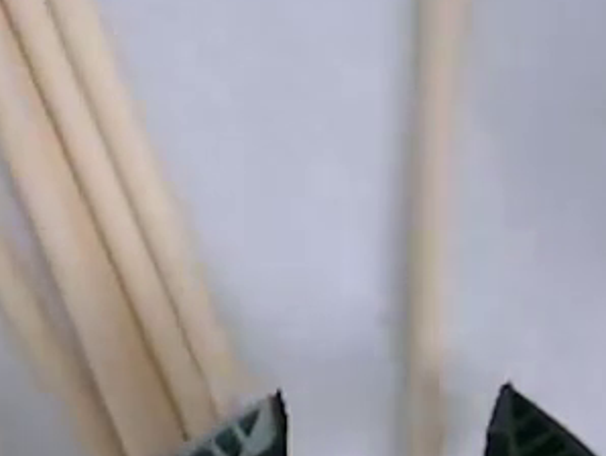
- Along the viewing direction, how far away is the spot at (407, 359), in centimetres? Format: JSON
- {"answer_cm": 13.6}
- Guess how far the spot at (41, 165) is from the lens. I need it in centimetres. Format: JSON
- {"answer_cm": 13.3}
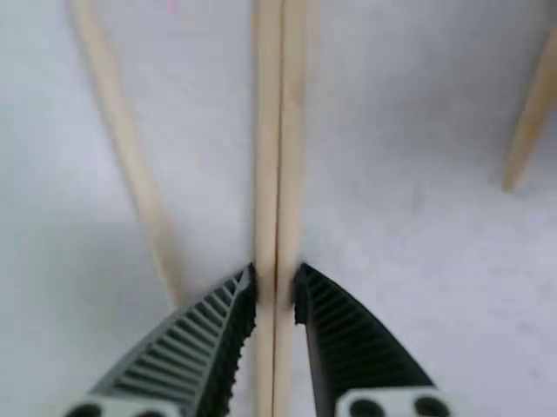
- Along the viewing direction, how far away is the spot at (266, 115), in centimetres? Format: JSON
- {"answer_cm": 11.2}
- Guess how far the spot at (186, 89) is from the lens. I need it in centimetres. Format: JSON
- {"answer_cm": 11.1}
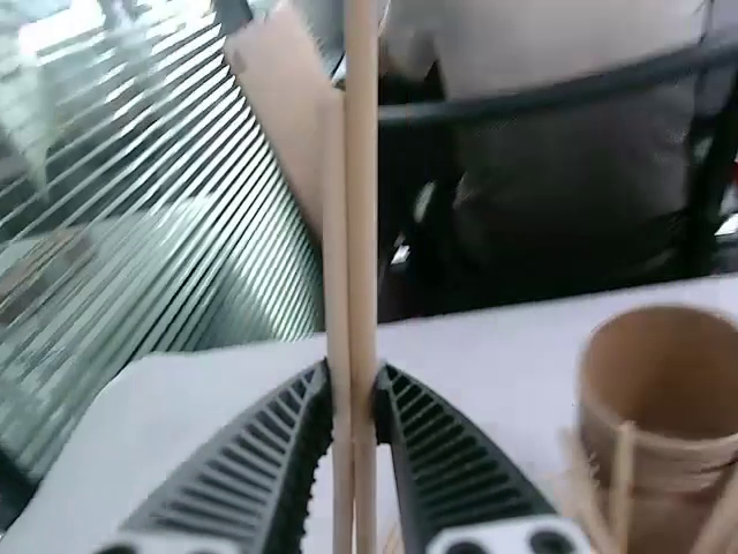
- Along the viewing direction, how far away is the spot at (328, 495), in centimetres? Format: JSON
- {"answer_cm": 44.0}
- Guess how far the spot at (638, 42) is from the lens. I need it in centimetres. Format: JSON
- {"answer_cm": 55.0}
